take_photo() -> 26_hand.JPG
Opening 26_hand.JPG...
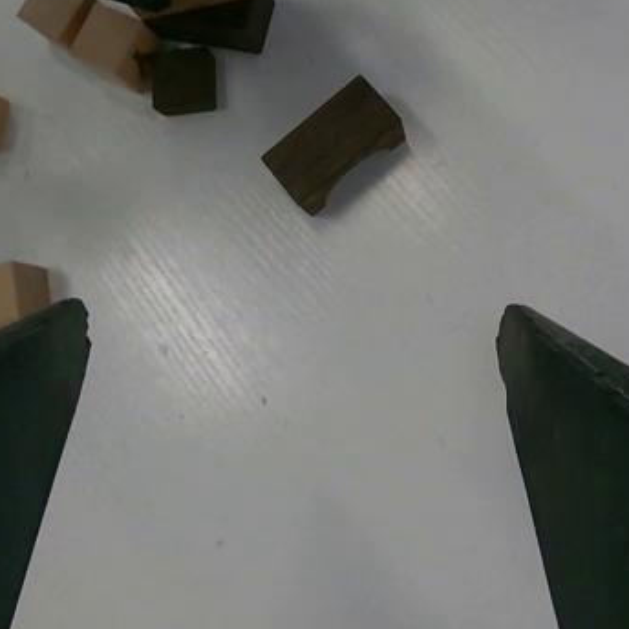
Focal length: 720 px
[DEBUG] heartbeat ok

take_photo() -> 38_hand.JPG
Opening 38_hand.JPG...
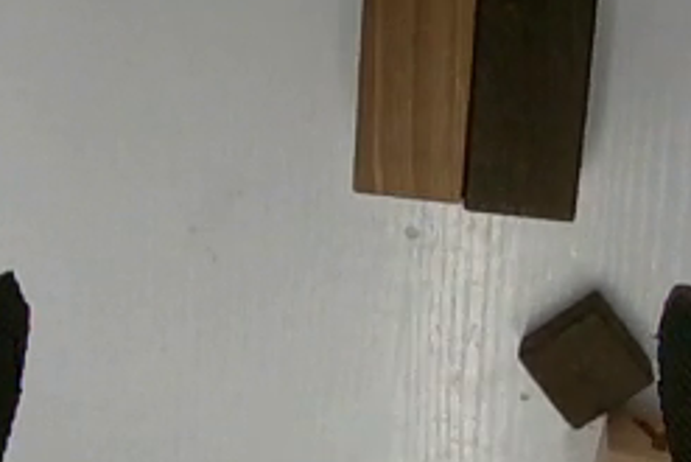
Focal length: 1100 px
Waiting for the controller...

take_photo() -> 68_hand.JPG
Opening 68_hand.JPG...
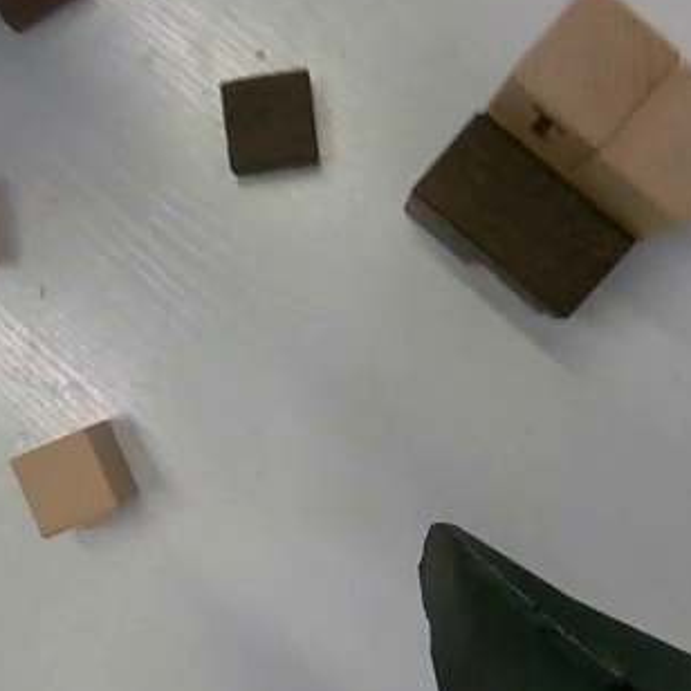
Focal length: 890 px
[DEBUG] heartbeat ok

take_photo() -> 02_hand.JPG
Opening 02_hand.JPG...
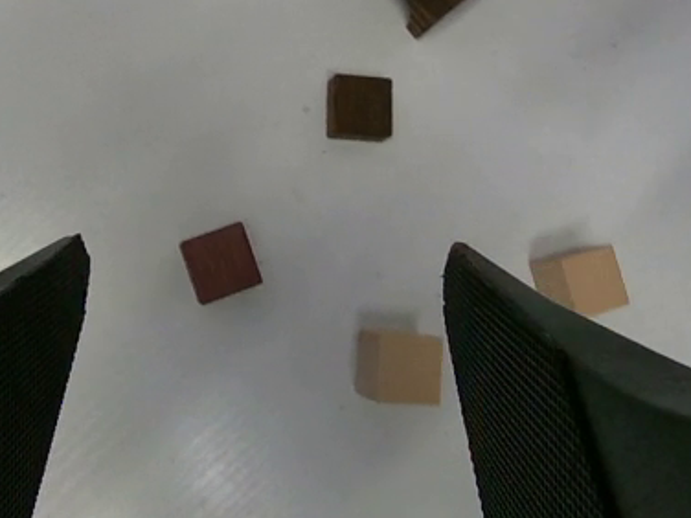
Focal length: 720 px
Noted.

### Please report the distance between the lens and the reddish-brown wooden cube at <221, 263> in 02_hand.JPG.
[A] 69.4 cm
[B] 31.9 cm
B

